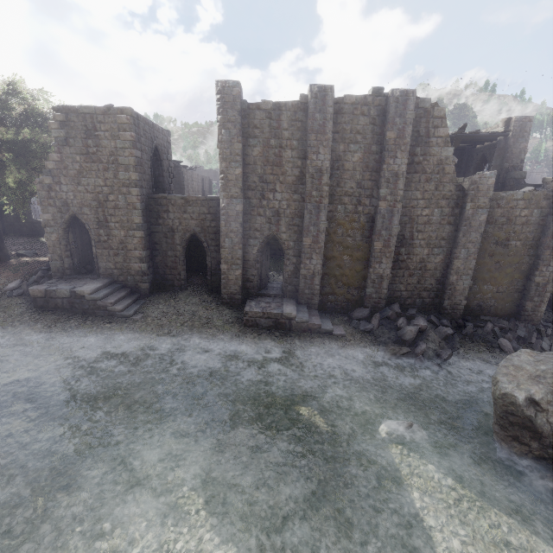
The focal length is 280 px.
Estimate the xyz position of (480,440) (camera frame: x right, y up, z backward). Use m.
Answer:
(7.96, -6.38, -10.77)

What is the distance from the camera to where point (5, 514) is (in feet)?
23.6

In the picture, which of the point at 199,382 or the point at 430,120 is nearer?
the point at 199,382

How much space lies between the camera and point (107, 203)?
53.9 feet

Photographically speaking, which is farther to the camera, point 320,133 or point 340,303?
point 340,303

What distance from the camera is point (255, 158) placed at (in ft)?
52.2

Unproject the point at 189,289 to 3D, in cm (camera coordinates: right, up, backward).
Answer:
(-609, -88, -1941)

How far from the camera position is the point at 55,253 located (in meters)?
17.2

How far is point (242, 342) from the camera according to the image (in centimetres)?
1502

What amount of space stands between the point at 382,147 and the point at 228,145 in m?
8.62

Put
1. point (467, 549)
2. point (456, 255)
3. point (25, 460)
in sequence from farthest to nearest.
point (456, 255) > point (25, 460) > point (467, 549)

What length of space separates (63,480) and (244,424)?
5.56 m

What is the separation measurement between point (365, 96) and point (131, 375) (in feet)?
59.9

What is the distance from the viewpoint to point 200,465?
8.88 meters

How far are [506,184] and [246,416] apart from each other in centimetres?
2305

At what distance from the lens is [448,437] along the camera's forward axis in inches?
424

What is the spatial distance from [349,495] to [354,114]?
17.0m

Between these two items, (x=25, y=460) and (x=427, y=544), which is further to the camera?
(x=25, y=460)

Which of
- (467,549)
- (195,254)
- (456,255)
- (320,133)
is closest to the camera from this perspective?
(467,549)

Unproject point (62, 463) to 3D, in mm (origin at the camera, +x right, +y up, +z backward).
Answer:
(-6635, -5804, -8578)

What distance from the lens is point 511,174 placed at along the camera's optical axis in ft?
63.1

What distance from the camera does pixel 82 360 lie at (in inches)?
506

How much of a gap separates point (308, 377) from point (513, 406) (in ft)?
25.0
